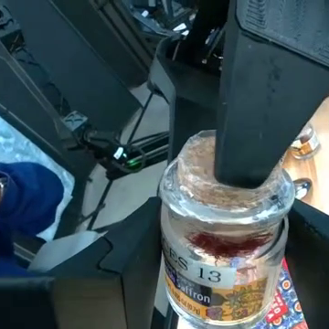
Can you tell how far the point at (277, 86) is from the camera, in centimeters?
6.6 centimeters

Depth reading at the point at (135, 267), in centimeters?
7.1 centimeters

Find the distance between the point at (65, 158) and the camera. [centimeters]
294.6 centimeters

Which is farther from the spot the photo was taken from, the point at (284, 201) or the point at (89, 233)?
the point at (89, 233)

what is distance of the point at (88, 29) to the camera
[centimeters]
330.6 centimeters

Find the depth of the point at (298, 83). [centimeters]
6.6 centimeters

How far does the point at (65, 158) sit from the point at (277, 86), in centimeters?
303.5 centimeters

